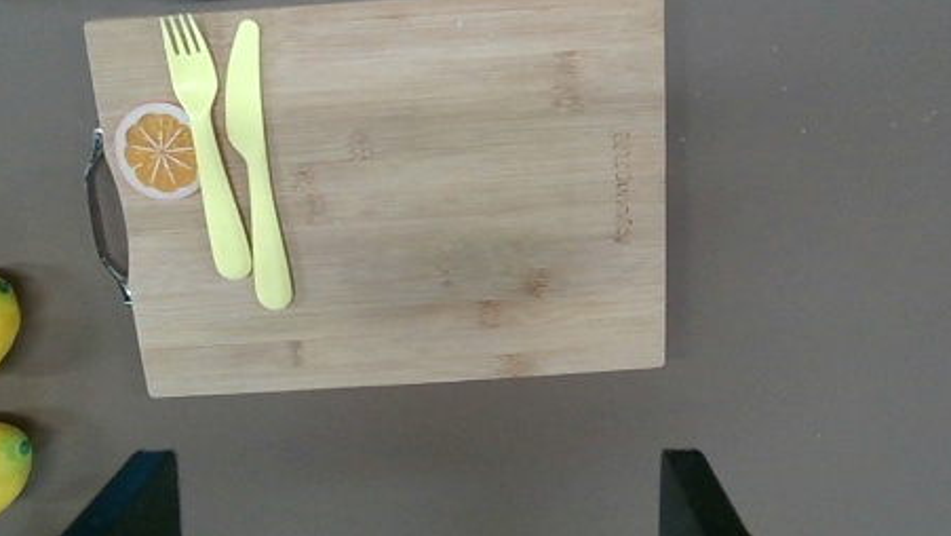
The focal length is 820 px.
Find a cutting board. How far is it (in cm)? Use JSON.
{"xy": [427, 197], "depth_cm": 48.6}
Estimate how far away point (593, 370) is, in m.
0.515
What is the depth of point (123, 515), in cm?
12.7
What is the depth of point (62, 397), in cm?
52.8
